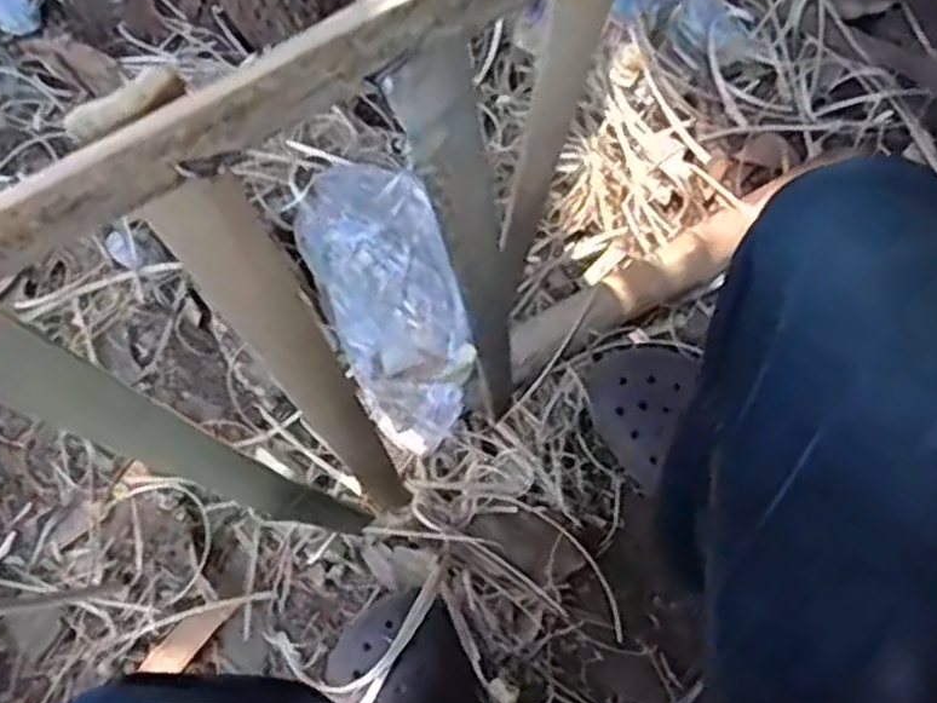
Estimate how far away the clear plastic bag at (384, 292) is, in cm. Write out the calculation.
Endpoints: (336, 164), (451, 438)
True size ≈ 25.0 cm
Apparent size = √((451 − 336)² + (438 − 164)²) = 297 px
Focal length ≈ 930 px
Depth = focal length × true size ÷ apparent size = 930 × 25.0 ÷ 297 = 78.3 cm
